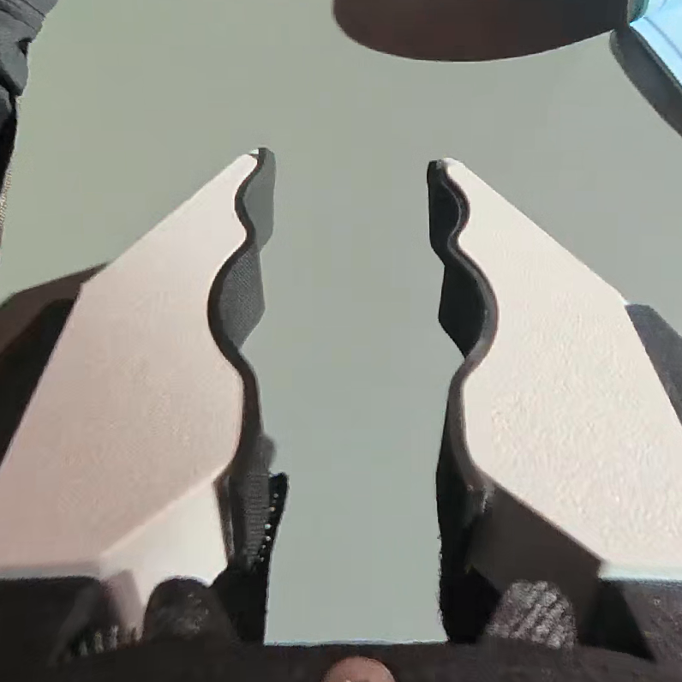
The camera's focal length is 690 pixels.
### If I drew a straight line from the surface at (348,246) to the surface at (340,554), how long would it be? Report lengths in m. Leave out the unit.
0.081

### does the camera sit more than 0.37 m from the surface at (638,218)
nope

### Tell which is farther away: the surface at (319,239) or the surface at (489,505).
surface at (319,239)

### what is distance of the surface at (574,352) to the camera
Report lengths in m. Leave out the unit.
0.088

